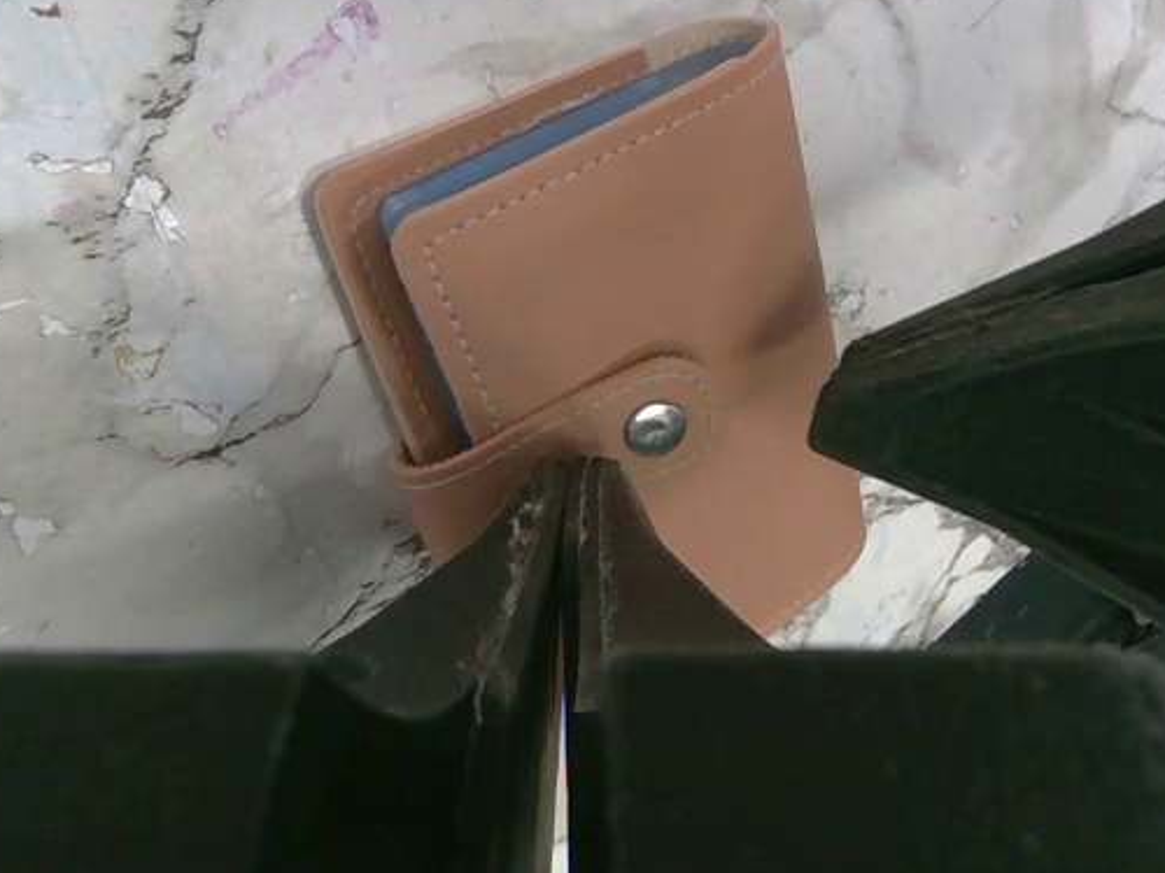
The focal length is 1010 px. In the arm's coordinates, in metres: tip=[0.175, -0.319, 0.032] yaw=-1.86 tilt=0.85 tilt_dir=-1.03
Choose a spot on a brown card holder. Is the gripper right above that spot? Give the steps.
Brown card holder: at (599, 287)
Where the gripper would land: (506, 440)
Error right in the image ≈ 0.005 m
Error up in the image ≈ 0.028 m
Image right, in the arm's axes = (cos(yaw), sin(yaw)) = (cos(-1.86), sin(-1.86)) = (-0.285, -0.958)
Image up, in the arm's axes = (-sin(yaw), cos(yaw)) = (0.958, -0.285)
Move = error right × image right + error up × image up = 0.005 × (-0.285, -0.958) + 0.028 × (0.958, -0.285) = (0.025, -0.013) m
Target = tip + move = (0.175, -0.319) + (0.025, -0.013) = (0.200, -0.332) m
Length of the move = √(0.025² + (-0.013)²) = 0.028 m
Lined up (within 0.02 m)? 0.028 ≥ 0.02, so no
